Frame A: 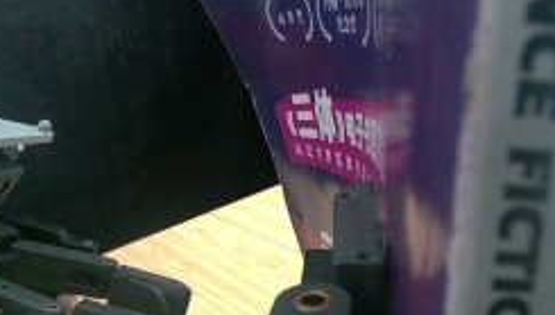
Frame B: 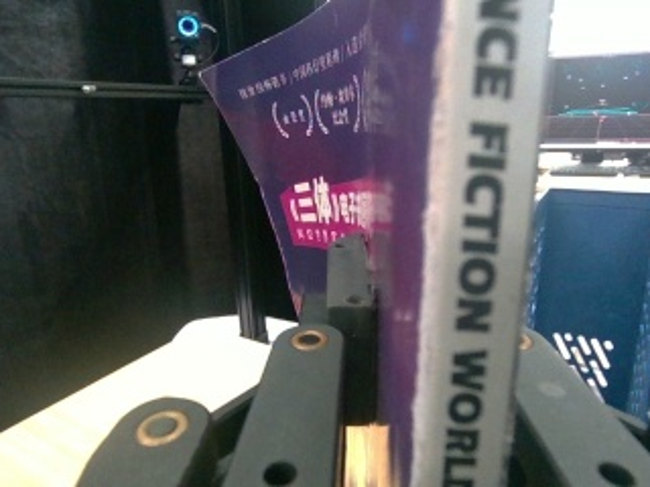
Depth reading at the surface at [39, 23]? About 1.14 m from the camera.
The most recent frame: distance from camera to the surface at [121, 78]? Around 1.32 m.
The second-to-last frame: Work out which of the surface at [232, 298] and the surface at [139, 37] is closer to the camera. The surface at [232, 298] is closer to the camera.
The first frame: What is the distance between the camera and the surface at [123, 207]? Somewhere near 1.35 m.
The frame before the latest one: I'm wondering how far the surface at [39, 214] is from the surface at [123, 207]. The distance is about 0.19 m.
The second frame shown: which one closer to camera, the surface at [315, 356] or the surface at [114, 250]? The surface at [315, 356], I think.
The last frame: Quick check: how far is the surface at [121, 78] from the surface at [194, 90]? My estimate is 0.24 m.
